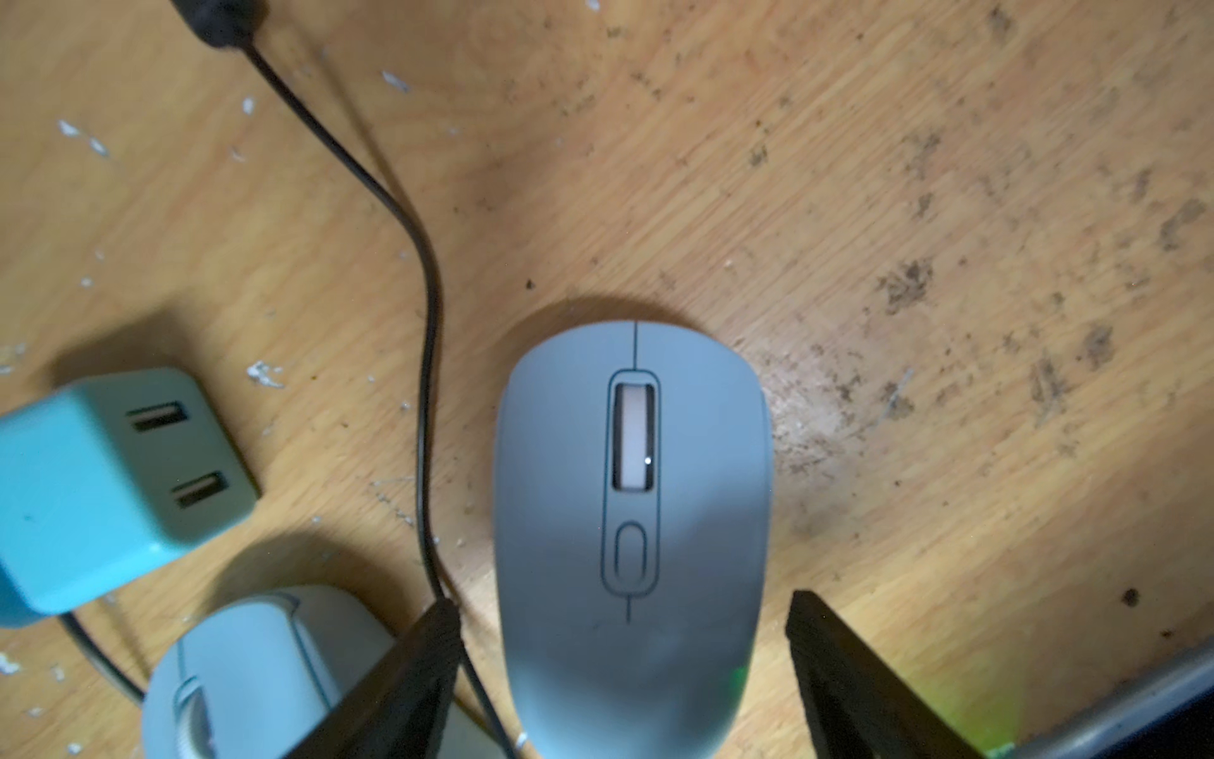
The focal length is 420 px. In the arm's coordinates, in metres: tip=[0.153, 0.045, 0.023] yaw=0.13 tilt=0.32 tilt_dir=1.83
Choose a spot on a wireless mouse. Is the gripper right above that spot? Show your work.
Wireless mouse: pixel (630, 513)
Where the gripper would land: (636, 621)
Offset right in the image ≈ -0.001 m
Offset up in the image ≈ 0.027 m
Image right, in the arm's axes = (cos(yaw), sin(yaw)) = (cos(0.13), sin(0.13)) = (0.992, 0.130)
Image up, in the arm's axes = (-sin(yaw), cos(yaw)) = (-0.130, 0.992)
Move = offset right × image right + offset up × image up = -0.001 × (0.992, 0.130) + 0.027 × (-0.130, 0.992) = (-0.005, 0.027) m
Target = tip + move = (0.153, 0.045) + (-0.005, 0.027) = (0.148, 0.072) m
Distance to move = √((-0.005)² + 0.027²) = 0.027 m
Lined up (within 0.02 m)? 0.027 ≥ 0.02, so no
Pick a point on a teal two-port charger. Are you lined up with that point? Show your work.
Teal two-port charger: pixel (110, 472)
Where the gripper would land: (636, 621)
Offset right in the image ≈ -0.111 m
Offset up in the image ≈ 0.031 m
Image right, in the arm's axes = (cos(yaw), sin(yaw)) = (cos(0.13), sin(0.13)) = (0.992, 0.130)
Image up, in the arm's axes = (-sin(yaw), cos(yaw)) = (-0.130, 0.992)
Move = offset right × image right + offset up × image up = -0.111 × (0.992, 0.130) + 0.031 × (-0.130, 0.992) = (-0.114, 0.016) m
Target = tip + move = (0.153, 0.045) + (-0.114, 0.016) = (0.039, 0.061) m
Distance to move = √((-0.114)² + 0.016²) = 0.115 m
Lined up (within 0.02 m)? 0.115 ≥ 0.02, so no
